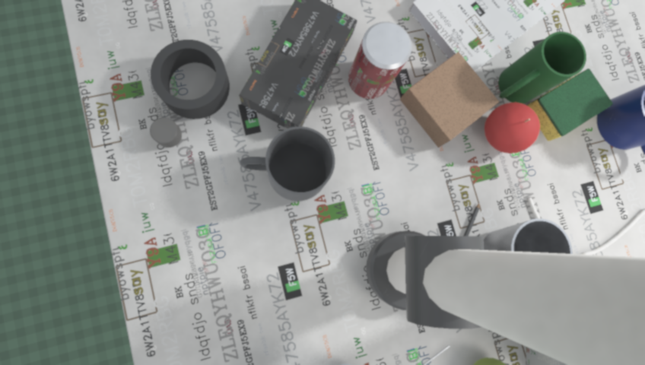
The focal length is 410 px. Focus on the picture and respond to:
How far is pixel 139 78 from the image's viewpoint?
2.020ft

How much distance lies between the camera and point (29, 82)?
1216mm

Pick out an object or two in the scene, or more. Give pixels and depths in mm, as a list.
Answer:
- box (298, 62): 602 mm
- can (379, 59): 528 mm
- cylinder (166, 132): 579 mm

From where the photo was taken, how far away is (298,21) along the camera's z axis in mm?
611

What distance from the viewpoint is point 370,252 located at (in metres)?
0.608

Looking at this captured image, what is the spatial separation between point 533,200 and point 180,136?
55.4 cm

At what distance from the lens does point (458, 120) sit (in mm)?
607

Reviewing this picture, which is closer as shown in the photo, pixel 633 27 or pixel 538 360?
pixel 538 360

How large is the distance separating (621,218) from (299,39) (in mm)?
585

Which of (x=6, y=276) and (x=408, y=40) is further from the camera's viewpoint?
(x=6, y=276)

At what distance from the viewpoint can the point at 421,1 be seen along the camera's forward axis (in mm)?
654

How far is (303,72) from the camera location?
60.0 centimetres

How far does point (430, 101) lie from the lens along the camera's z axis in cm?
60.7

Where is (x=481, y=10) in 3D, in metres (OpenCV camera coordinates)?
(0.256, -0.278, 0.663)

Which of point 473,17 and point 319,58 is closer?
point 319,58

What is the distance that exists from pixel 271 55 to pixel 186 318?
1.292 feet

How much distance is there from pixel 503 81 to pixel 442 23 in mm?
136

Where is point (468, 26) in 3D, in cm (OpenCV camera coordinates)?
(23.3, -24.9, 65.6)
